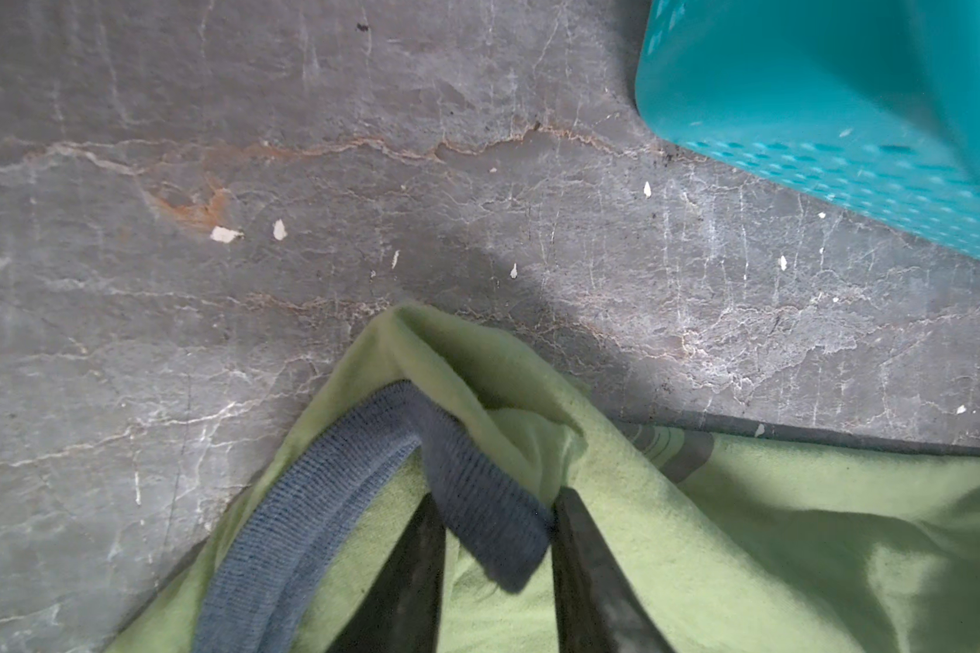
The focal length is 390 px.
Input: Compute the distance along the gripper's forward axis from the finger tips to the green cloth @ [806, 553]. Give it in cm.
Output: 3.9
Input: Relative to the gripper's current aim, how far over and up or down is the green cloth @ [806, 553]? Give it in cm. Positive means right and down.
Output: +12.8, +7.4
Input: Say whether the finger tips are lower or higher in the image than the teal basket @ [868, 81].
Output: lower
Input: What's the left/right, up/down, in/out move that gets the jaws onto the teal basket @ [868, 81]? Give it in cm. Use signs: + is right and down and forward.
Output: +5.4, -8.9, +0.2
